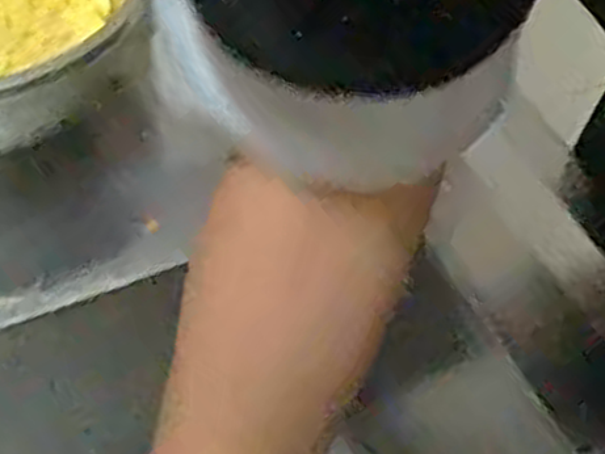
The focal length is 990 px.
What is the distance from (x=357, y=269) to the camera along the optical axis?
367mm

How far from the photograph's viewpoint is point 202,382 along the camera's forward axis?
1.212 ft

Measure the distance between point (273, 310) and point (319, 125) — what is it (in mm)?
70

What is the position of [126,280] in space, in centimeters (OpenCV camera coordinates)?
(-9.0, 2.7, 50.4)

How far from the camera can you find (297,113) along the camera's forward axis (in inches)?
13.39

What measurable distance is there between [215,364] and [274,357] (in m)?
0.022

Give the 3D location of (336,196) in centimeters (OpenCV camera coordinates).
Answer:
(1.2, -1.1, 35.4)

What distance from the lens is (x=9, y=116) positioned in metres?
0.489

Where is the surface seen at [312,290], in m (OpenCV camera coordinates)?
(0.004, 0.023, 0.364)

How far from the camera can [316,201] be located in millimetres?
353

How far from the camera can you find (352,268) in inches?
14.42

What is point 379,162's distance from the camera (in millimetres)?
353

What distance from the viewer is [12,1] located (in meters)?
0.563

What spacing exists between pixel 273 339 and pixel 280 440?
0.146ft

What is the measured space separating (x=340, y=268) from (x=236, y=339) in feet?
0.150

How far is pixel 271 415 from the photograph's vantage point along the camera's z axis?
0.377m

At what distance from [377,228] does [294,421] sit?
8.2 centimetres
